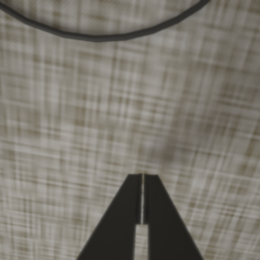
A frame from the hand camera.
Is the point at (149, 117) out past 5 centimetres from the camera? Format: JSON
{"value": true}
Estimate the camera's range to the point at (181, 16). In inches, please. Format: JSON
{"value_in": 3.8}
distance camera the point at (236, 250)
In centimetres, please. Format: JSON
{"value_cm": 14.7}
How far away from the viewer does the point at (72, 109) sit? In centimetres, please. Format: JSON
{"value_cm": 12.4}
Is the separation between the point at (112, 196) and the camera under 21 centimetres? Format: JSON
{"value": true}
